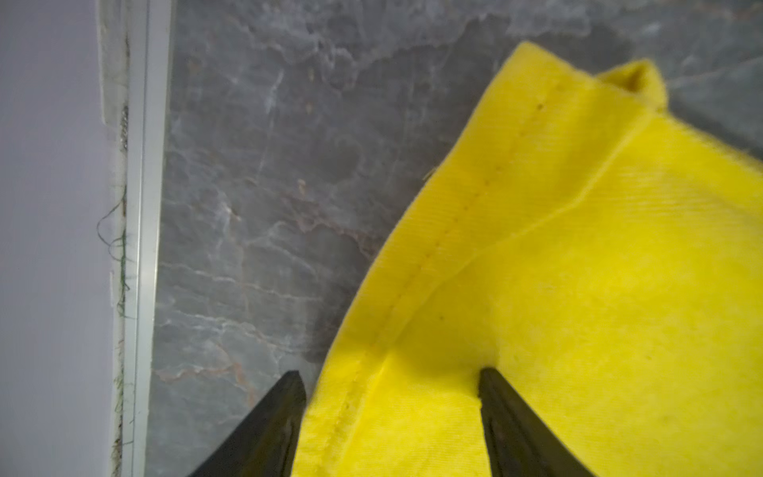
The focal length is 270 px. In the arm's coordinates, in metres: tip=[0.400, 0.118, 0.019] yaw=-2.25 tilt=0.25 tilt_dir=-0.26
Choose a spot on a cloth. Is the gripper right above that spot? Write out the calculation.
Cloth: at (568, 264)
Spot straight below the gripper: (385, 384)
Error right in the picture ≈ 0.056 m
Error up in the picture ≈ 0.044 m
Picture right, in the arm's axes = (cos(yaw), sin(yaw)) = (cos(-2.25), sin(-2.25)) = (-0.628, -0.778)
Picture up, in the arm's axes = (-sin(yaw), cos(yaw)) = (0.778, -0.628)
Move = error right × picture right + error up × picture up = 0.056 × (-0.628, -0.778) + 0.044 × (0.778, -0.628) = (-0.001, -0.071) m
New position = tip + move = (0.400, 0.118) + (-0.001, -0.071) = (0.399, 0.047) m
Distance to move = √((-0.001)² + (-0.071)²) = 0.071 m
Lined up (within 0.02 m)? 0.071 ≥ 0.02, so no
